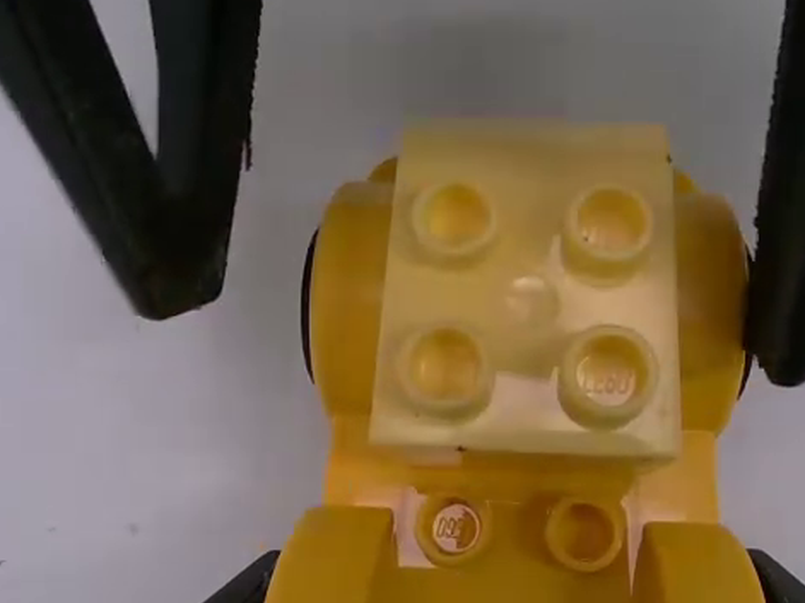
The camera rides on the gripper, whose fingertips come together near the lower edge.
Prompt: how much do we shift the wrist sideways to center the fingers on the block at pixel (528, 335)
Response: 0.1 inches right.

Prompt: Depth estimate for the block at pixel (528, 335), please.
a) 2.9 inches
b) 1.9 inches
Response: a) 2.9 inches

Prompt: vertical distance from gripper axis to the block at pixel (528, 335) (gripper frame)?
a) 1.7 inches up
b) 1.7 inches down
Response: a) 1.7 inches up

